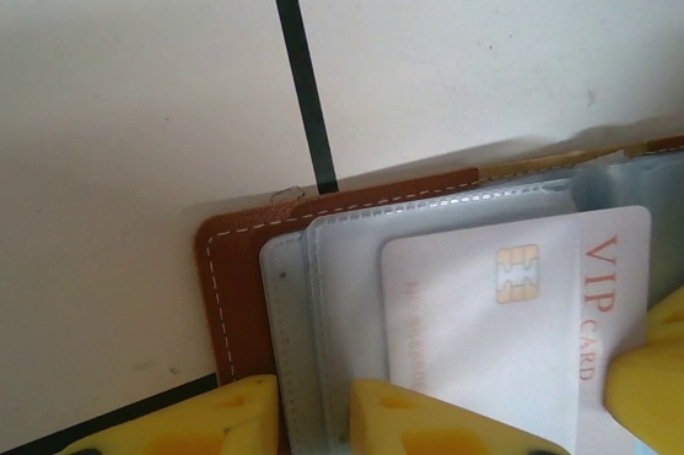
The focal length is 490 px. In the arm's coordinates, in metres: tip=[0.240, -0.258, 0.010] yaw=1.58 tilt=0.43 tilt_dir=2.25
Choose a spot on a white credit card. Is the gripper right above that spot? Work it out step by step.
White credit card: at (493, 305)
Spot straight below the gripper: (313, 399)
Error right in the image ≈ 0.034 m
Error up in the image ≈ 0.018 m
Image right, in the arm's axes = (cos(yaw), sin(yaw)) = (cos(1.58), sin(1.58)) = (-0.009, 1.000)
Image up, in the arm's axes = (-sin(yaw), cos(yaw)) = (-1.000, -0.009)
Move = error right × image right + error up × image up = 0.034 × (-0.009, 1.000) + 0.018 × (-1.000, -0.009) = (-0.018, 0.034) m
Goal = tip + move = (0.240, -0.258) + (-0.018, 0.034) = (0.222, -0.224) m
Length of the move = √((-0.018)² + 0.034²) = 0.038 m
Lined up (within 0.02 m)? 0.038 ≥ 0.02, so no
